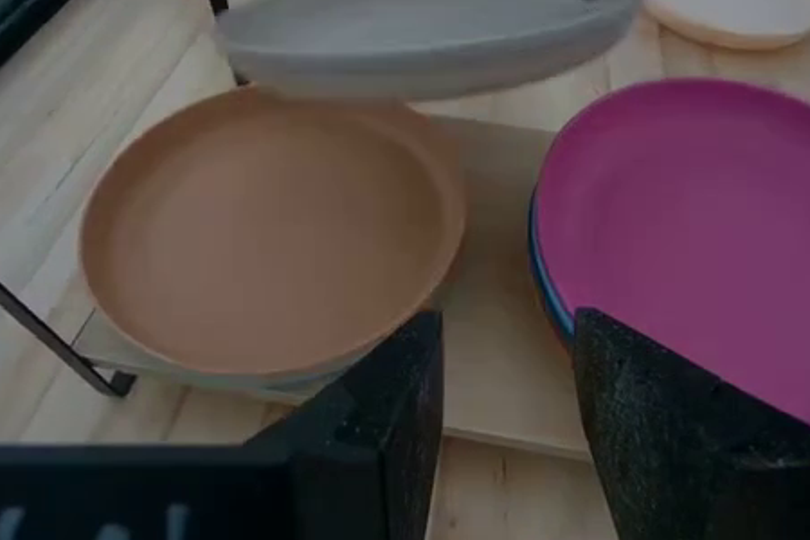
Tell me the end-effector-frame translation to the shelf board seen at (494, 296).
It's 0.5 cm right, 7.2 cm down and 17.0 cm forward in the gripper's frame.
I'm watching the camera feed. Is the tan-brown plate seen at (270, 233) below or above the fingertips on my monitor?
In the image, the tan-brown plate seen at (270, 233) is above the fingertips.
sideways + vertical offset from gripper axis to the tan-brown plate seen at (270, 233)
Go 11.2 cm left and 4.7 cm down.
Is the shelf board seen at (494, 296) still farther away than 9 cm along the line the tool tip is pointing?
Yes.
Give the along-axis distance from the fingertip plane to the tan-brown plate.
19.4 cm along the approach axis.
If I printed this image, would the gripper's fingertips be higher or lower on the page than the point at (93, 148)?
The gripper's fingertips are lower in the image.
